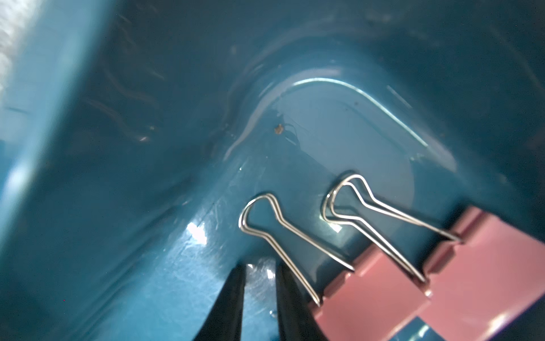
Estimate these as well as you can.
How far is the surface at column 411, row 207 from me, looking through this camera? (Unit: cm) Reply in plain English. Seen from the camera, the surface at column 411, row 207 lies at a depth of 8.5 cm.
Camera distance of the surface at column 370, row 152? (Unit: cm) Reply in plain English. The surface at column 370, row 152 lies at roughly 8.1 cm from the camera.
What depth does the camera see the surface at column 325, row 153 at? (Unit: cm) Reply in plain English. The z-distance from the camera to the surface at column 325, row 153 is 8.2 cm.
How far back from the lens is the surface at column 360, row 263? (Unit: cm) Reply in plain English. Seen from the camera, the surface at column 360, row 263 lies at a depth of 8.9 cm.
Work out how far the surface at column 202, row 318 is from the surface at column 211, row 296. (Unit: cm) Reply in plain English. Measured point to point, the surface at column 202, row 318 and the surface at column 211, row 296 are 1.4 cm apart.
What's the z-distance of the surface at column 202, row 318 from the camera? (Unit: cm) Reply in plain English. Judging by eye, the surface at column 202, row 318 is 10.0 cm from the camera.
